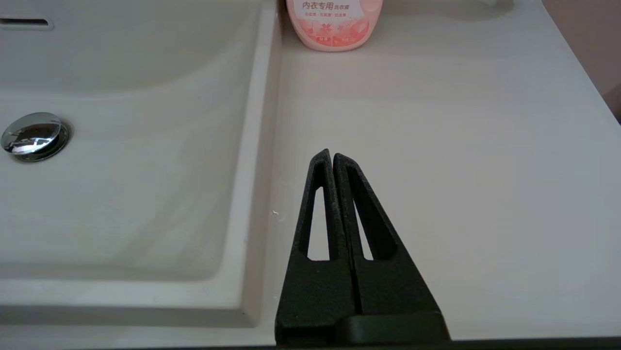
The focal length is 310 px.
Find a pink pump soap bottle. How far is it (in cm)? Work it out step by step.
Position in the image: (335, 23)
Edge pixels: (293, 26), (375, 26)
Span in the image = 375 − 293 = 82 px
Physical span ≈ 9.5 cm
Depth = focal length × physical span / span in the image = 310 × 9.5 / 82 = 35.9 cm
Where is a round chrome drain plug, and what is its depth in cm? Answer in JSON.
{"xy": [35, 137], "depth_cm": 38.1}
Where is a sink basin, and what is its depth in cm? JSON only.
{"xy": [134, 214], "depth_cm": 33.0}
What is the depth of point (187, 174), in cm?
33.6
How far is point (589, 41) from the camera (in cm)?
51.7
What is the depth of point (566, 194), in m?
0.289
